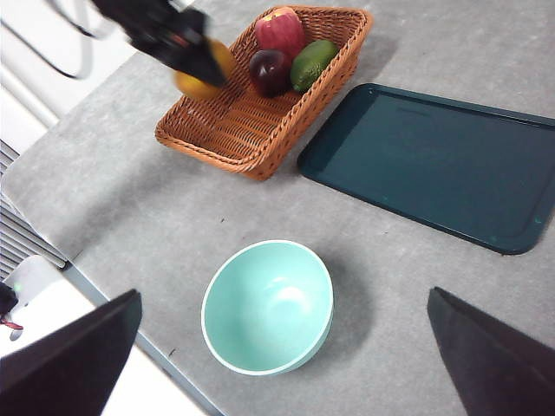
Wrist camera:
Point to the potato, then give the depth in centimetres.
no potato in view
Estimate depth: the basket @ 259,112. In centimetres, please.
55.3
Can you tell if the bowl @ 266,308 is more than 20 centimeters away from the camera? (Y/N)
Y
